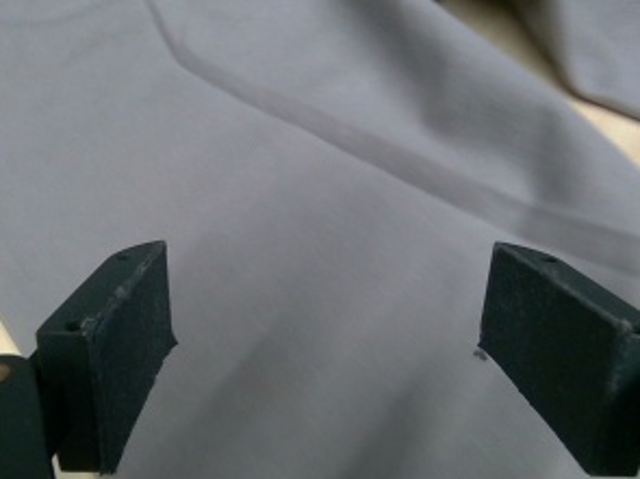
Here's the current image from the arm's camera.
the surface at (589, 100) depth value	183 mm
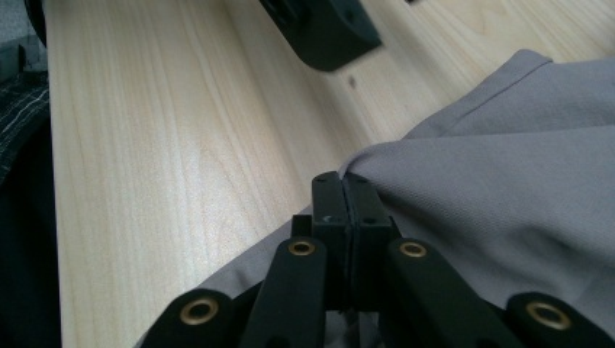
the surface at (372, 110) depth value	158 mm
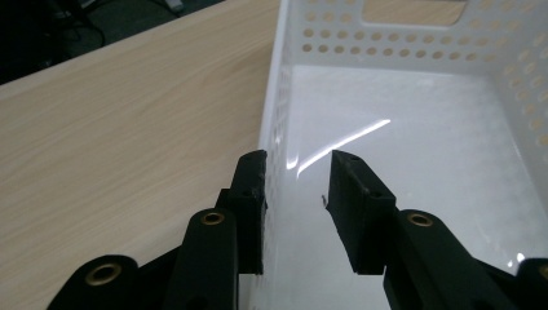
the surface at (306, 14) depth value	234 mm
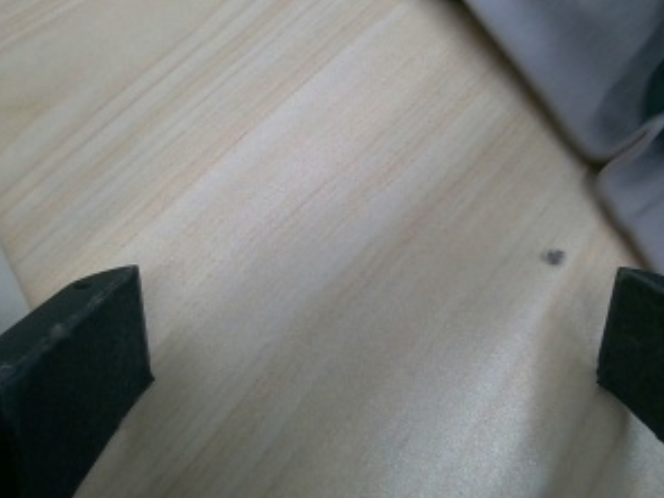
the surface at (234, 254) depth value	111 mm
